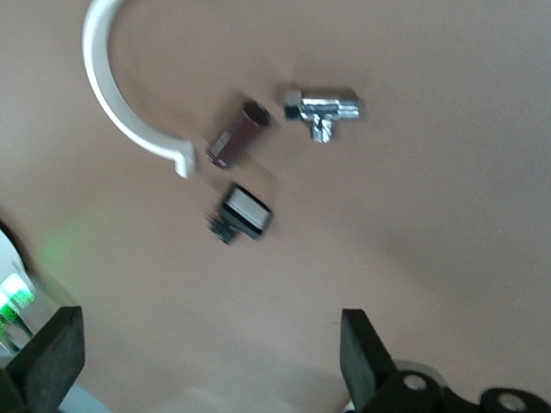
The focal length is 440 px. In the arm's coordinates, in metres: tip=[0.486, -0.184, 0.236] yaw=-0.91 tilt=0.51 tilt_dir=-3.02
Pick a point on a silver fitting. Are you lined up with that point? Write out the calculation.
Silver fitting: pixel (317, 108)
Spot straight below the gripper: (302, 111)
Offset right in the picture ~ 0.012 m
Offset up in the picture ~ 0.004 m
Picture right, in the arm's axes = (cos(yaw), sin(yaw)) = (cos(-0.91), sin(-0.91)) = (0.614, -0.790)
Picture up, in the arm's axes = (-sin(yaw), cos(yaw)) = (0.790, 0.614)
Move = offset right * picture right + offset up * picture up = 0.012 * (0.614, -0.790) + 0.004 * (0.790, 0.614) = (0.011, -0.007) m
Target = tip + move = (0.486, -0.184) + (0.011, -0.007) = (0.497, -0.191) m
Length of the move = sqrt(0.011**2 + (-0.007)**2) = 0.013 m
Lined up (within 0.02 m)? 0.013 < 0.02, so yes
